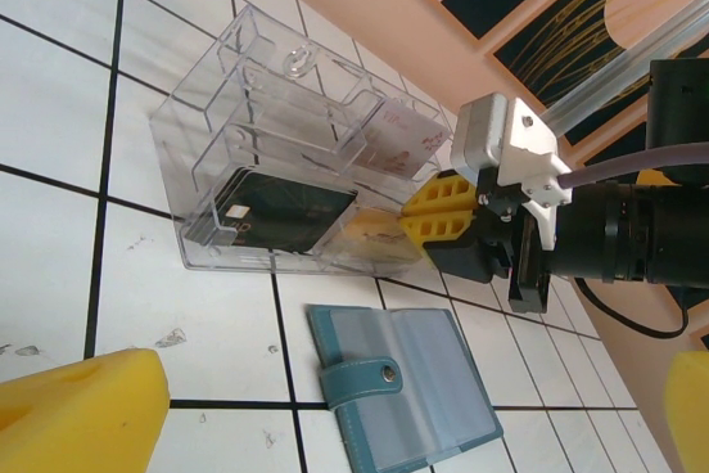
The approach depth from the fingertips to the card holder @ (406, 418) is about 142 millimetres.
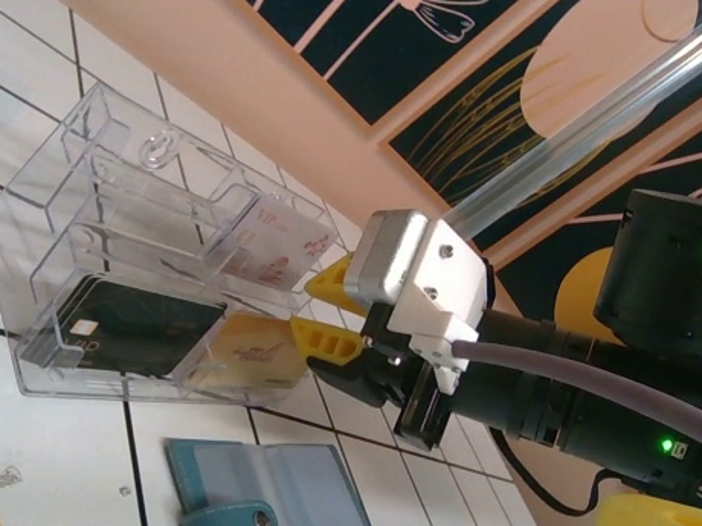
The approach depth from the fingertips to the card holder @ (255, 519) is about 139 millimetres.
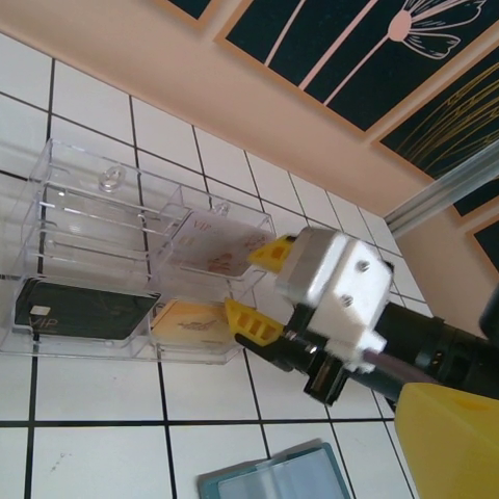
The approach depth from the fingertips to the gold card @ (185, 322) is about 199 millimetres.
